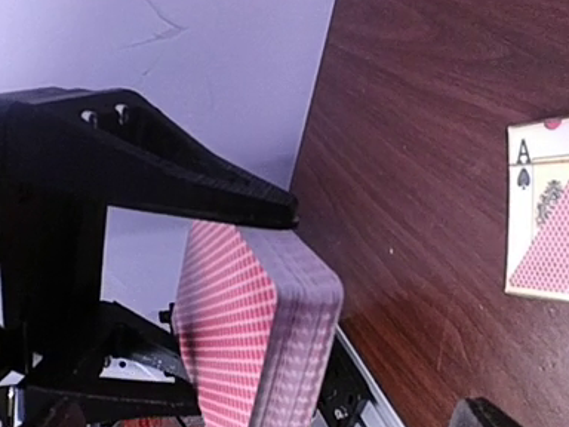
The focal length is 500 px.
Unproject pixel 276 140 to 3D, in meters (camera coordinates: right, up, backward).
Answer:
(-0.010, 0.089, -0.606)

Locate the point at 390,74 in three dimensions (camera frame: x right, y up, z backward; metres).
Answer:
(0.088, 0.113, -0.397)

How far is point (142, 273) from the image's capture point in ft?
2.141

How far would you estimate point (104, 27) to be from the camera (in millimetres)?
480

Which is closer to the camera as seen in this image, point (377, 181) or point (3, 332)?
point (3, 332)

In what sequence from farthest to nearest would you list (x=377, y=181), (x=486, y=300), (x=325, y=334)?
(x=377, y=181), (x=486, y=300), (x=325, y=334)

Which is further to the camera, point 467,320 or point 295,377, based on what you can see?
point 467,320

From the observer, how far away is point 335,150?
482 millimetres

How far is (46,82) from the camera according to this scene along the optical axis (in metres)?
0.489

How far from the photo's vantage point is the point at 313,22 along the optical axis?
53.7 cm

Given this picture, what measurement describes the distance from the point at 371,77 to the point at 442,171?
0.128 metres

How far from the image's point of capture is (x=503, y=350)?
280mm

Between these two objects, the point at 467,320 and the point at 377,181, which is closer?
the point at 467,320

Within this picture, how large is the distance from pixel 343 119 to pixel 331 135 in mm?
27

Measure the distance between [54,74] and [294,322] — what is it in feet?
1.597

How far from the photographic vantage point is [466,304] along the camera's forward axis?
313 mm

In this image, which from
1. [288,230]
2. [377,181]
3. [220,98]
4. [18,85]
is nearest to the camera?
[288,230]

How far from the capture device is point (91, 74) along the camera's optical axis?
50.1 cm

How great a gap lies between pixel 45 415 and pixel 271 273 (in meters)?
0.057

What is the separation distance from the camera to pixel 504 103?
0.285 m

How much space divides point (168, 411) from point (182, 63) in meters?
0.444

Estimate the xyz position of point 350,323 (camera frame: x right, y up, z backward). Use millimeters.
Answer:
(59, -99, -444)

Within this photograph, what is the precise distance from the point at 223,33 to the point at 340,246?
0.855ft
